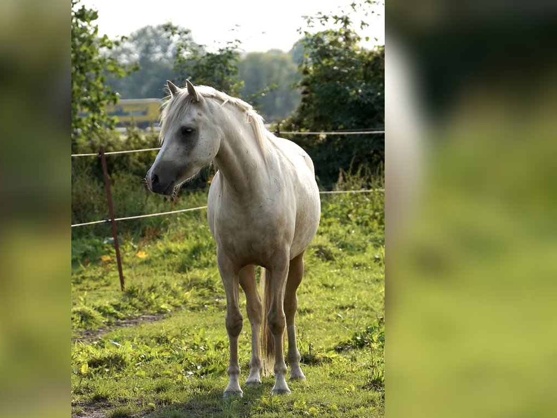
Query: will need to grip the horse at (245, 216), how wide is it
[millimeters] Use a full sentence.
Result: The estimated width of the horse at (245, 216) is 547 mm.
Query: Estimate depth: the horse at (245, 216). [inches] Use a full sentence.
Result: The horse at (245, 216) appears at a camera distance of 190.4 in.
